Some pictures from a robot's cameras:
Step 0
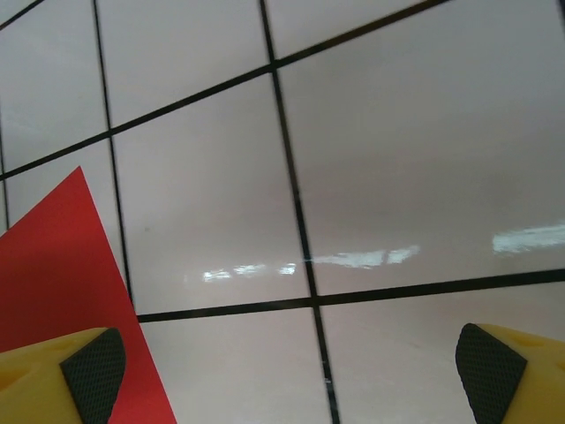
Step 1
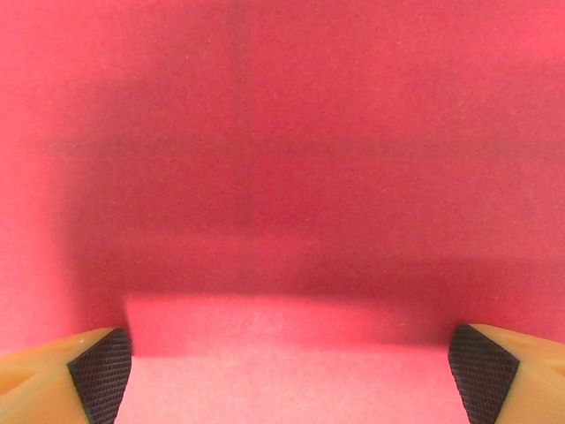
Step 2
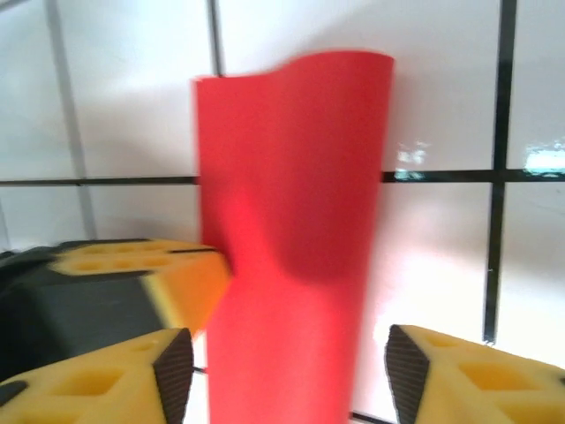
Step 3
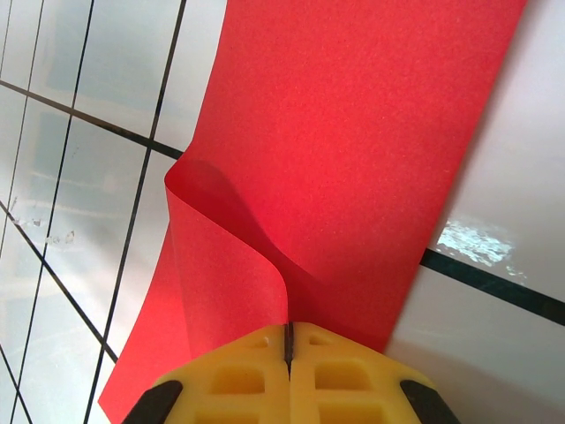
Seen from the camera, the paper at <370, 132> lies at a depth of 9 cm.
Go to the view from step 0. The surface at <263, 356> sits 15 cm from the camera.
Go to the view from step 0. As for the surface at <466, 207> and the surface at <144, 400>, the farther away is the surface at <144, 400>.
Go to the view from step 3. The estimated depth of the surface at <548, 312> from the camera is 6 cm.
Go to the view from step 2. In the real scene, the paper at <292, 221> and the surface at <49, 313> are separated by 9 cm, point to point.
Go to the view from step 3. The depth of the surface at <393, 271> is 8 cm.
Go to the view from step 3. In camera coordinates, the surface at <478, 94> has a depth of 7 cm.
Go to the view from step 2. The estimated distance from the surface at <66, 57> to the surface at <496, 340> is 23 cm.
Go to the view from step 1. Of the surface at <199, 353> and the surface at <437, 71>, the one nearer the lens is the surface at <437, 71>.
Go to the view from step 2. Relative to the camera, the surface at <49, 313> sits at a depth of 11 cm.
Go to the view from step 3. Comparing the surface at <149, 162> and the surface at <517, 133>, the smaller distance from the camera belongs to the surface at <517, 133>.
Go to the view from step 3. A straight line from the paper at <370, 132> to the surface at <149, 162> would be 10 cm long.
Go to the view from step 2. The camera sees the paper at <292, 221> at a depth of 12 cm.
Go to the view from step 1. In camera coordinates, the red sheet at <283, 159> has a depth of 8 cm.
